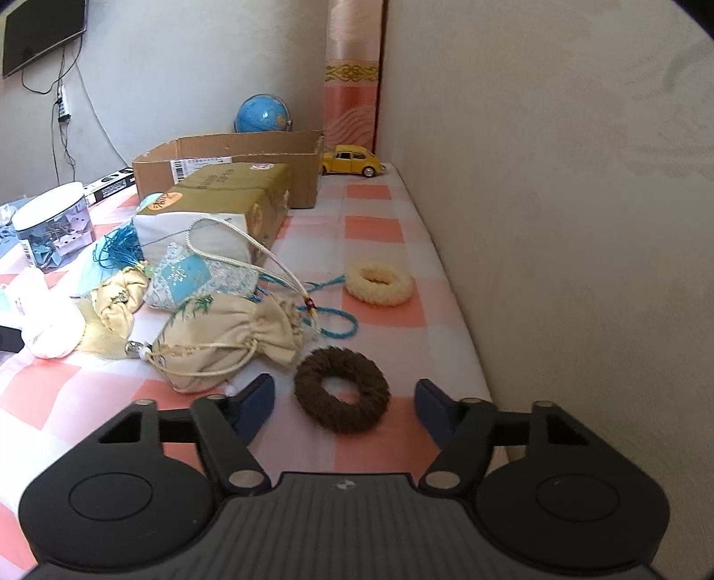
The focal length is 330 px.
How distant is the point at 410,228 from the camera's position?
0.33 m

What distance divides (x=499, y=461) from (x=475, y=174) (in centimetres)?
18.9

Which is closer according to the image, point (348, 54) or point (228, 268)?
point (228, 268)

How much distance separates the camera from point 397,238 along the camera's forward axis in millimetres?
309

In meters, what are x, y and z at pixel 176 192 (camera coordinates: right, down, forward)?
(-0.139, -0.094, 0.236)

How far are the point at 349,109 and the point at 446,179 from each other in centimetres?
67.1

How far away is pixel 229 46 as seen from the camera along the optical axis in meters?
0.95

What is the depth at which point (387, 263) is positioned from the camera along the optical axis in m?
0.24

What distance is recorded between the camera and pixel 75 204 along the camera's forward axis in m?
0.25

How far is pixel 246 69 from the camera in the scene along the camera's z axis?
3.348 feet

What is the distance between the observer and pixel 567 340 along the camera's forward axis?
0.12 metres

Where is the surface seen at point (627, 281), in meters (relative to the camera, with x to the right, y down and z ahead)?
(0.095, -0.009, 0.082)

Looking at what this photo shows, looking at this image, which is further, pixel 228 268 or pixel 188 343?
pixel 228 268

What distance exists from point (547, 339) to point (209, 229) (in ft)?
0.70

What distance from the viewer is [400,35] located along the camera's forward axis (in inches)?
18.73

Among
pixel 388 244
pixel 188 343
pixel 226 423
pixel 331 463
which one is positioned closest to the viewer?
pixel 226 423

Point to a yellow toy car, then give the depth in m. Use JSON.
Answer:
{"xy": [352, 160], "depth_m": 0.463}

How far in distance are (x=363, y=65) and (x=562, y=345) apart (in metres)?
0.90

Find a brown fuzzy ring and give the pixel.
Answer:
(342, 395)

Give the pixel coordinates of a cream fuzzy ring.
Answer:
(379, 283)
